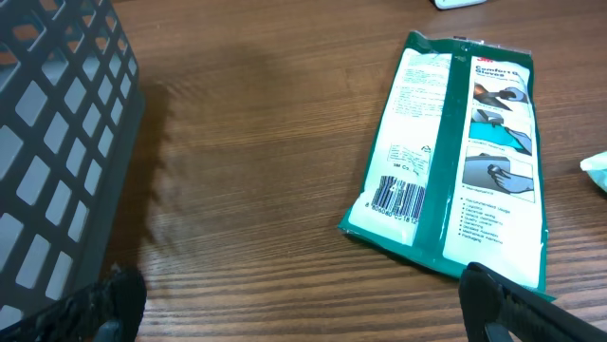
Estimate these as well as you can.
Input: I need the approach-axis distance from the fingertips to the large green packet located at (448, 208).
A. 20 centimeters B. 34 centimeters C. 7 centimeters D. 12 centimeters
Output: D.
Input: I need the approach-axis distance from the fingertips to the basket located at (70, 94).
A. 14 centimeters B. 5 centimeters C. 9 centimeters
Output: A.
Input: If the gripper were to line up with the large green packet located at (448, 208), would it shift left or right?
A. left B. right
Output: B.
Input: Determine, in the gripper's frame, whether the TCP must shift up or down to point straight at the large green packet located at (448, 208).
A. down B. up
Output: A.
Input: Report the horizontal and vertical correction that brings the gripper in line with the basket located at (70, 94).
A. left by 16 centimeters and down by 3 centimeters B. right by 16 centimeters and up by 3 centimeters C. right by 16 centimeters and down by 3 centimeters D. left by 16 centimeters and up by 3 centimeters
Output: D.
